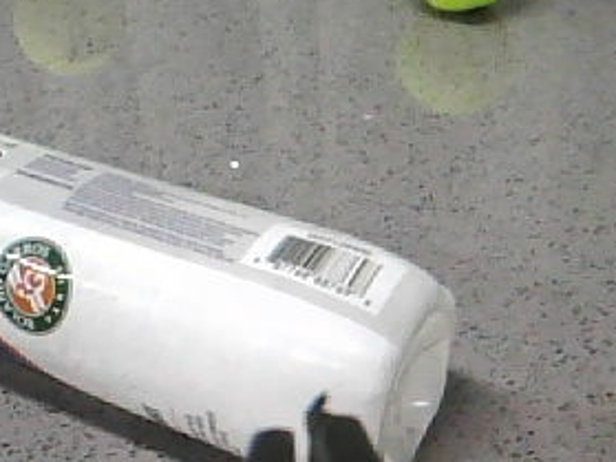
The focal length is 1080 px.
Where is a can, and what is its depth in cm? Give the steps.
Position in the image: (204, 315)
Edge pixels: (94, 395), (167, 182)
Apparent size = √((167 − 94)² + (395 − 182)²) = 225 px
True size ≈ 7.0 cm
Distance from the camera = focal length × true size ÷ apparent size = 1080 × 7.0 ÷ 225 = 33.6 cm
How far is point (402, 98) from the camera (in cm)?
54.0
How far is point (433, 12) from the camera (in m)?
0.62
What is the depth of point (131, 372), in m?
0.32
